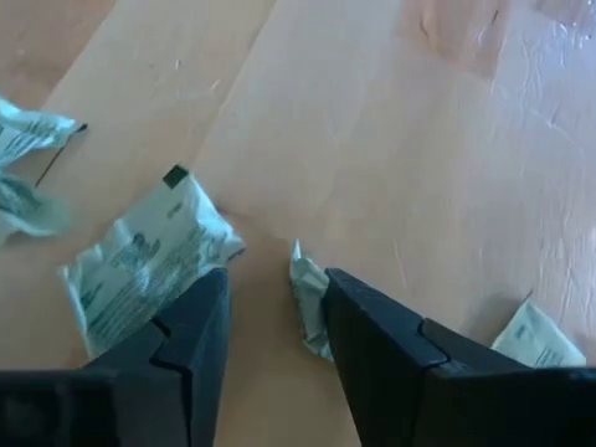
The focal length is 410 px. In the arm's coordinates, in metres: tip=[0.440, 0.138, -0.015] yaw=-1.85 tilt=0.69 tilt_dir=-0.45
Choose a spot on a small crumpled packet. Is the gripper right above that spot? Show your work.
Small crumpled packet: pixel (309, 299)
Going straight down, the gripper lands at: (282, 292)
Offset right in the image ≈ 0.007 m
Offset up in the image ≈ -0.002 m
Image right, in the arm's axes = (cos(yaw), sin(yaw)) = (cos(-1.85), sin(-1.85)) = (-0.276, -0.961)
Image up, in the arm's axes = (-sin(yaw), cos(yaw)) = (0.961, -0.276)
Move = offset right × image right + offset up × image up = 0.007 × (-0.276, -0.961) + (-0.002) × (0.961, -0.276) = (-0.004, -0.006) m
Goal = tip + move = (0.440, 0.138) + (-0.004, -0.006) = (0.436, 0.132) m
Distance to move = √((-0.004)² + (-0.006)²) = 0.007 m
Lined up (within 0.02 m)? 0.007 < 0.02, so yes
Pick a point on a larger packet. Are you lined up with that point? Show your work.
Larger packet: pixel (143, 268)
Going straight down, the gripper lands at: (282, 292)
Offset right in the image ≈ -0.038 m
Offset up in the image ≈ 0.004 m
Image right, in the arm's axes = (cos(yaw), sin(yaw)) = (cos(-1.85), sin(-1.85)) = (-0.276, -0.961)
Image up, in the arm's axes = (-sin(yaw), cos(yaw)) = (0.961, -0.276)
Move = offset right × image right + offset up × image up = -0.038 × (-0.276, -0.961) + 0.004 × (0.961, -0.276) = (0.014, 0.035) m
Goal = tip + move = (0.440, 0.138) + (0.014, 0.035) = (0.454, 0.173) m
Distance to move = √(0.014² + 0.035²) = 0.038 m
Lined up (within 0.02 m)? 0.038 ≥ 0.02, so no
